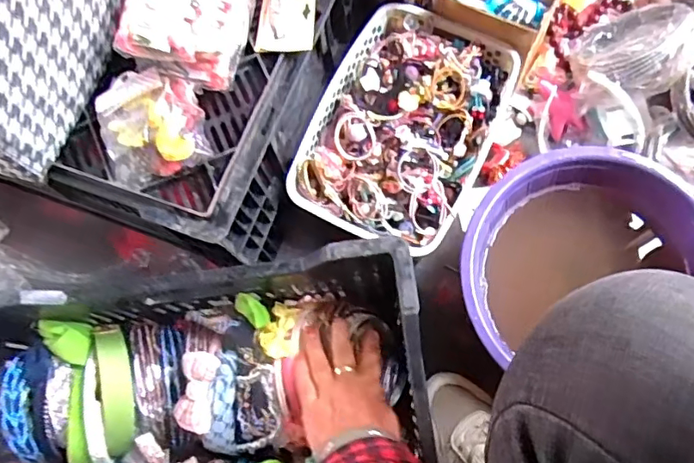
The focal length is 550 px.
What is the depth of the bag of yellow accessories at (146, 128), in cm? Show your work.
Edges: (134, 71), (166, 180)
Real span ~ 10.8 cm
Apparent span = sqrt((166 - 134)**2 + (180 - 71)**2) = 114 px
Depth = focal length * real span / apparent span = 550 * 10.8 / 114 = 52.1 cm
